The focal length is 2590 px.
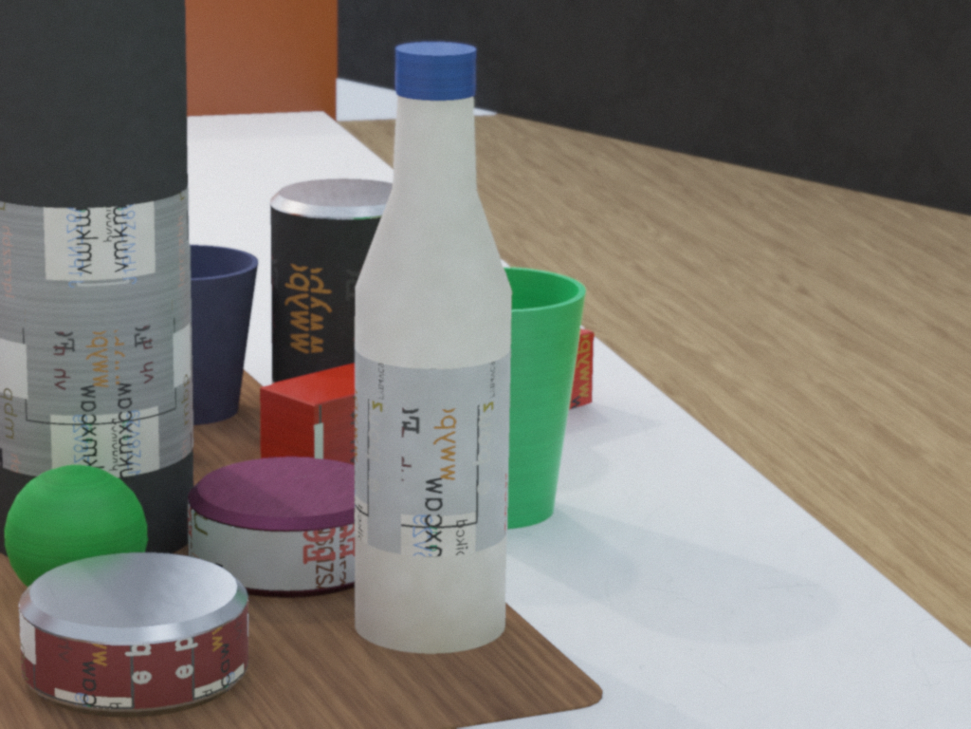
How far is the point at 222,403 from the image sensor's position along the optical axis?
4.199ft

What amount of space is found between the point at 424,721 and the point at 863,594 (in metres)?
0.226

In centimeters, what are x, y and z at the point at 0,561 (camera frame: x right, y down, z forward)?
(-20.5, 8.3, 109.2)

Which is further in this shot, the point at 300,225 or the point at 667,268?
the point at 667,268

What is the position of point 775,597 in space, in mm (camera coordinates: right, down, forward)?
(120, 96, 1070)

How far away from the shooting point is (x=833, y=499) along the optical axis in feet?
11.129

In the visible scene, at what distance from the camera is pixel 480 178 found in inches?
206.97

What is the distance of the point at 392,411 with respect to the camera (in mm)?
980

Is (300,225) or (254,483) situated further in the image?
(300,225)

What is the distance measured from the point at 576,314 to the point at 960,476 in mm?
2449

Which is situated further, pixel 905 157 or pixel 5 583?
pixel 905 157

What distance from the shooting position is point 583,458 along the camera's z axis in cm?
124.0

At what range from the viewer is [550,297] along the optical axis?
1167 millimetres

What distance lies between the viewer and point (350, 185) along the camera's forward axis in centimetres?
129.8

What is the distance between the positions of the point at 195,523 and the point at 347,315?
8.72 inches

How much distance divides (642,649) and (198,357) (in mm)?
340

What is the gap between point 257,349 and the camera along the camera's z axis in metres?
1.412

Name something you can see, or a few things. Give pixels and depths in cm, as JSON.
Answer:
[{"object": "bottle", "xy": [431, 381], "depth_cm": 97.2}, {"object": "ball", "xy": [71, 520], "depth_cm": 101.5}]
